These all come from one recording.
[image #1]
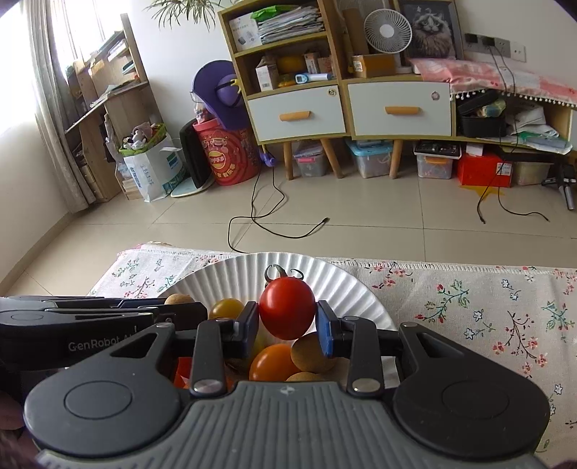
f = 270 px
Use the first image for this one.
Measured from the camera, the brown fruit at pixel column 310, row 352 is 13.9 cm away.
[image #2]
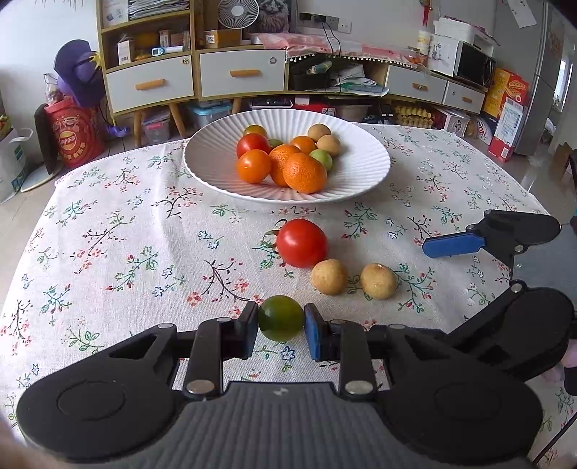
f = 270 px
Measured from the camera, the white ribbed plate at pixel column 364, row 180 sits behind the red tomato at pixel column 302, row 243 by 4.3 cm.
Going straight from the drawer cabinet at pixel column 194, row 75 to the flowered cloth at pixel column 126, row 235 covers 95.1 cm.
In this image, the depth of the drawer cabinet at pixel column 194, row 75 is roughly 86.6 cm.
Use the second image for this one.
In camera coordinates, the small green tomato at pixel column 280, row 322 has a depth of 14.1 cm.
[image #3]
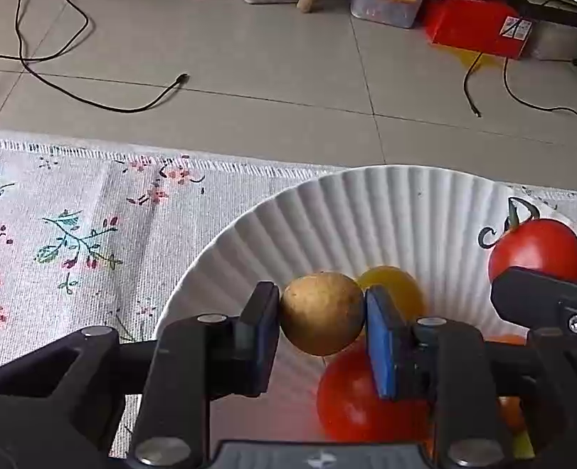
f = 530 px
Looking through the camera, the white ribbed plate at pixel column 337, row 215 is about 19.7 cm away.
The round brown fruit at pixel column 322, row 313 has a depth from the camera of 14.1 cm.
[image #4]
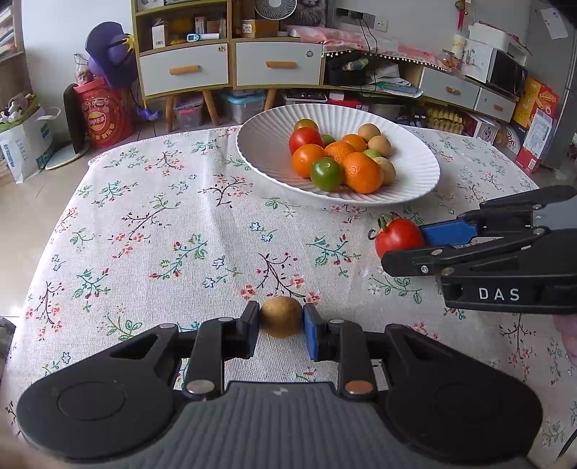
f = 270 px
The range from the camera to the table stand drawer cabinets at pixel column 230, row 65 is 86.8 cm.
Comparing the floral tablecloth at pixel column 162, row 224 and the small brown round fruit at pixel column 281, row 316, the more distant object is the floral tablecloth.
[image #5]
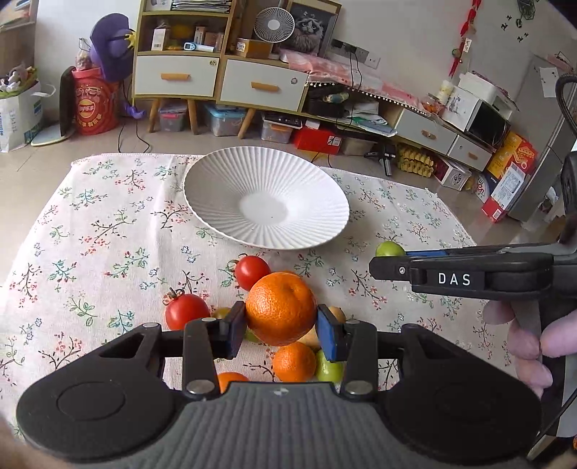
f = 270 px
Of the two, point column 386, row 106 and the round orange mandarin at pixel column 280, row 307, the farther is point column 386, row 106.
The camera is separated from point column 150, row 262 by 25.6 cm.
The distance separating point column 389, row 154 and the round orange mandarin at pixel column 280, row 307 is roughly 138.1 cm.
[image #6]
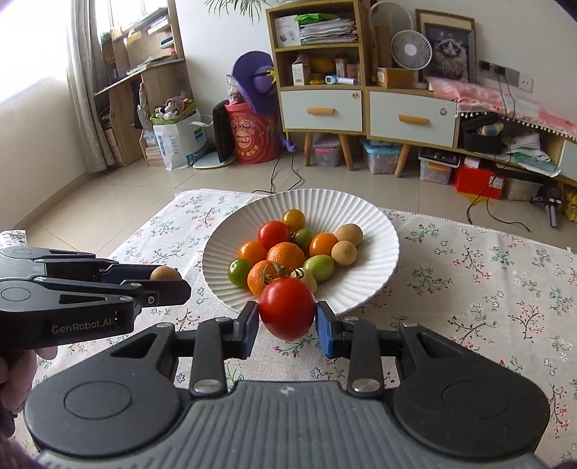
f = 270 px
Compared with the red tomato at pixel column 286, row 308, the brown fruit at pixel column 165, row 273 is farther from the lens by 4.8 cm.
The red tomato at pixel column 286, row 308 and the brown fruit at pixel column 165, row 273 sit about 10.0 cm from each other.
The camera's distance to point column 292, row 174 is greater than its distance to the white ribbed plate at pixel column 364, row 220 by 91.0 cm.
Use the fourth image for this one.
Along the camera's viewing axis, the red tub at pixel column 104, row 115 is 89.3 cm out.
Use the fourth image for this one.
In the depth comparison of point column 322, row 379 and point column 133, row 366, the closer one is point column 133, row 366.
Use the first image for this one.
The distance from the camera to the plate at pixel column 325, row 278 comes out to 18.6 cm.
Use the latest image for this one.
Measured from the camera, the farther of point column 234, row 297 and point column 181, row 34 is point column 181, row 34.
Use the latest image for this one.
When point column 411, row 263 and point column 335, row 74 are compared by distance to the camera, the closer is point column 411, row 263.
